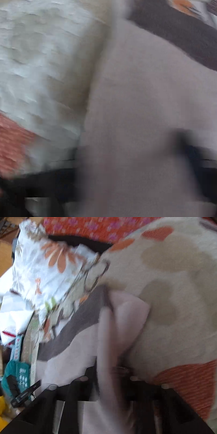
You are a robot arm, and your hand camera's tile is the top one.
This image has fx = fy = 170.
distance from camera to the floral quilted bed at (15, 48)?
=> ~0.133 m
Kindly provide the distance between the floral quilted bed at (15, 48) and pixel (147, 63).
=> ~0.126 m
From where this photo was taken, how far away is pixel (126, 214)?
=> ~0.103 m
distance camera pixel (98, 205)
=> ~0.103 m
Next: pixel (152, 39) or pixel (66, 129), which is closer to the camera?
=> Pixel (66, 129)
